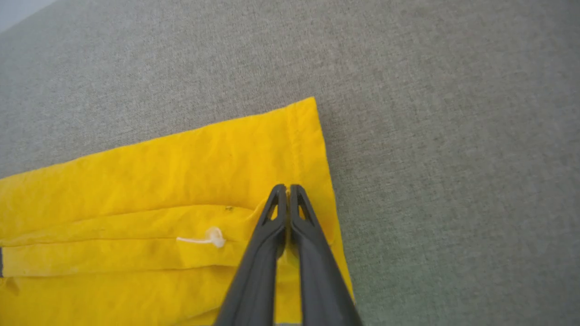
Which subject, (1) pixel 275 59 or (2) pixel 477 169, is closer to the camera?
(2) pixel 477 169

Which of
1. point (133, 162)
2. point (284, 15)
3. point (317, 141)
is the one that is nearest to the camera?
point (317, 141)

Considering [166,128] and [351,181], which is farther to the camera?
[166,128]

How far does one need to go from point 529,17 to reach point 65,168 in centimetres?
32.5

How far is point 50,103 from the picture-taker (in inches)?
6.96

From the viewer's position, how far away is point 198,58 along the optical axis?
0.529ft

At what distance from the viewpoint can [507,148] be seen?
0.120 meters

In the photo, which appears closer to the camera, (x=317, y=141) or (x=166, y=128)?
(x=317, y=141)

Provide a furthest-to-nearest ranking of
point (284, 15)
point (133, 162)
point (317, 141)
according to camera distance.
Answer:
point (284, 15), point (133, 162), point (317, 141)

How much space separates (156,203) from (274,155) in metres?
0.072

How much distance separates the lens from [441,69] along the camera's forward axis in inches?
5.29

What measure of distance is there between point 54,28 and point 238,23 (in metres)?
0.227

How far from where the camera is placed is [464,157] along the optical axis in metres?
0.122

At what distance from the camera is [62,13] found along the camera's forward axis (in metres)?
0.230

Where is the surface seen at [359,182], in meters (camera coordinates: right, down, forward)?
(0.038, 0.011, 0.124)

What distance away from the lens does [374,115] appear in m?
0.132

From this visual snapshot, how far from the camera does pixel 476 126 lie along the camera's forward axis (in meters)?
0.125

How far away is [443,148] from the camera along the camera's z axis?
124 mm

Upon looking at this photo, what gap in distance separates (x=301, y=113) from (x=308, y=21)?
0.082 m

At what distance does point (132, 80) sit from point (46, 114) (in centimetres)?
8.6

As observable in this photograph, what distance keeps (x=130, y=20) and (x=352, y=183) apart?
0.768ft

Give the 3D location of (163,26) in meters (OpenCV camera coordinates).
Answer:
(-0.104, -0.113, 0.179)

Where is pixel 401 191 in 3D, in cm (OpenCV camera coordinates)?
(6.0, 1.5, 12.1)
